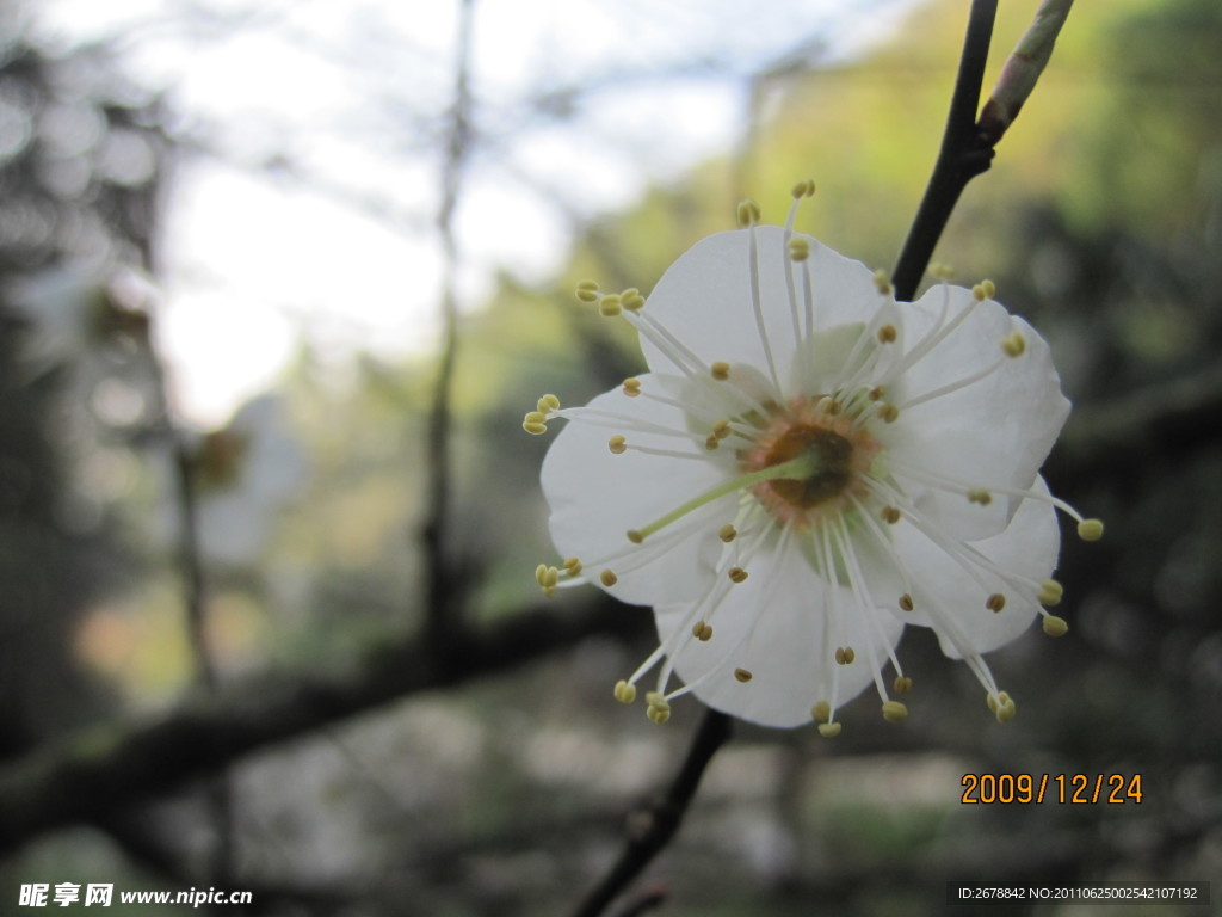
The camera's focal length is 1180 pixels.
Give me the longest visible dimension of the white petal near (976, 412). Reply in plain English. End to end, the white petal near (976, 412) spans about 0.4 inches.
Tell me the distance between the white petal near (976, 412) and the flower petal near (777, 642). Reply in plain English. The actual distance between the white petal near (976, 412) and the flower petal near (777, 642) is close to 0.5 inches.
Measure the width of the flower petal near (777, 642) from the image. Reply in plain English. The physical width of the flower petal near (777, 642) comes out to 0.4 inches.
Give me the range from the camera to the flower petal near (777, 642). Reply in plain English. Relative to the camera, the flower petal near (777, 642) sits at a depth of 2.2 inches.
